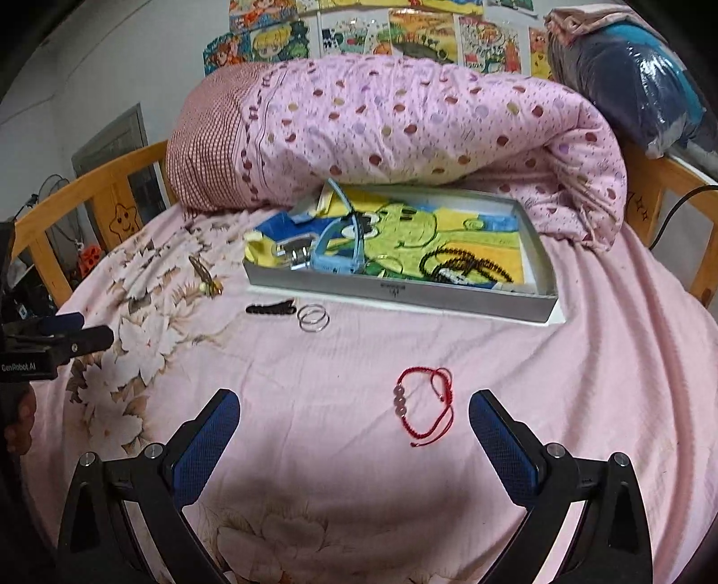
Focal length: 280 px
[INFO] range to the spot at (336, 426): 0.18 metres.
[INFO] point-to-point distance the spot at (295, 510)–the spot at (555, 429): 0.19 metres.
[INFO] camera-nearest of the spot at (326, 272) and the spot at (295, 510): The spot at (295, 510).
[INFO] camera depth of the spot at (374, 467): 0.16 metres.
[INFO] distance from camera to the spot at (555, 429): 0.15 metres.
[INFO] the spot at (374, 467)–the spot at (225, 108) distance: 0.62 metres.
